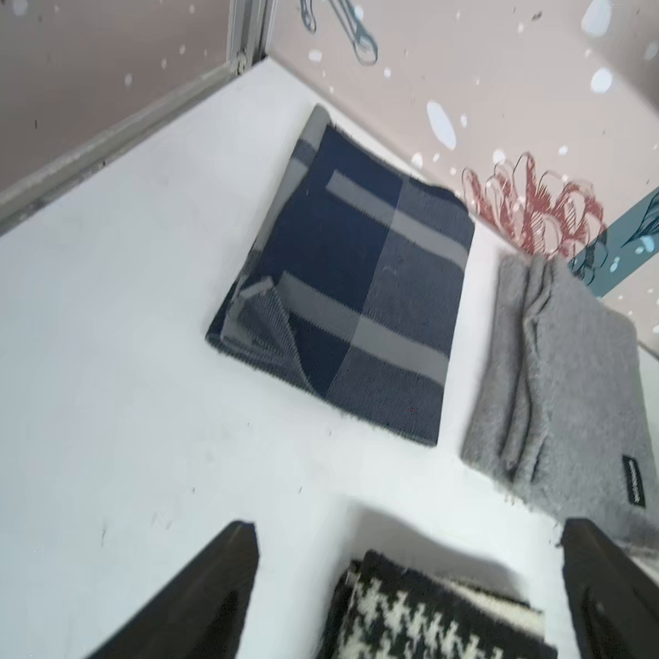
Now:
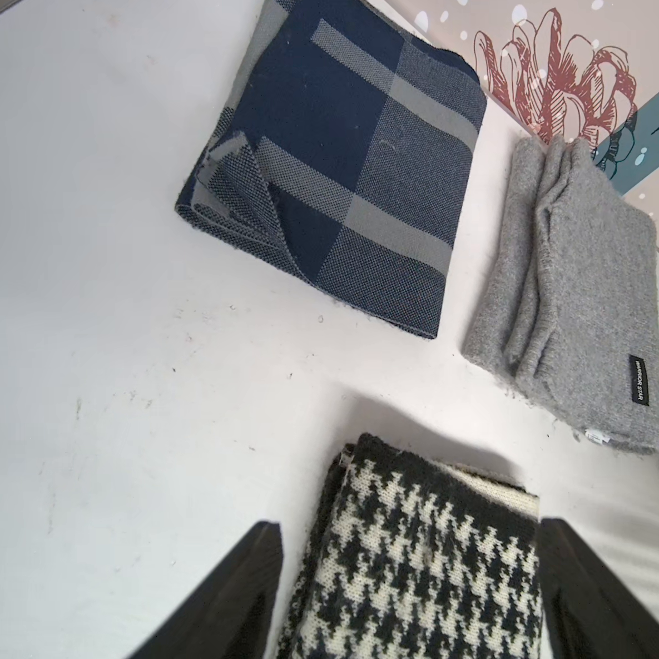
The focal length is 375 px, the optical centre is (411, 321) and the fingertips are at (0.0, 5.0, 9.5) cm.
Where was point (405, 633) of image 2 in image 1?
out of view
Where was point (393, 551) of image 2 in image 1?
out of view
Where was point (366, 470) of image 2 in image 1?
[373, 591]
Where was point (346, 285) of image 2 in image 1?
[354, 398]
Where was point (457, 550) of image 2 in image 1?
out of view
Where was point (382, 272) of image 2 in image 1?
[386, 385]
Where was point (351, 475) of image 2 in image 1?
[358, 596]
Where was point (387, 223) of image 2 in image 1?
[390, 340]
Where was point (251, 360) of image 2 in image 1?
[264, 477]
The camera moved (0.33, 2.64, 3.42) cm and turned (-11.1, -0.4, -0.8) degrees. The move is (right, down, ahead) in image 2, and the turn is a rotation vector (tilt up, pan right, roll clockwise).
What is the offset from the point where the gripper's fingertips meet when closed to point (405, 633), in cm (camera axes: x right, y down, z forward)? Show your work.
Match in image 1: out of view, so can't triangulate
Depth ≈ 22.5 cm
Right of the camera ≈ -0.3 cm
Down from the camera ≈ 17.6 cm
From the fingertips = (right, down, depth) − fingertips = (-0.3, 17.6, 22.5) − (0.0, 5.0, 9.5) = (-0.3, 12.6, 13.0) cm
Between the fingers? no
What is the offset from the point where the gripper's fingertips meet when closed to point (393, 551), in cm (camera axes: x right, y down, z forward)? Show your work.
Match in image 1: out of view, so can't triangulate
Depth ≈ 23.4 cm
Right of the camera ≈ -1.1 cm
Down from the camera ≈ 13.4 cm
From the fingertips = (right, down, depth) − fingertips = (-1.1, 13.4, 23.4) − (0.0, 5.0, 9.5) = (-1.1, 8.4, 13.9) cm
Between the fingers? no
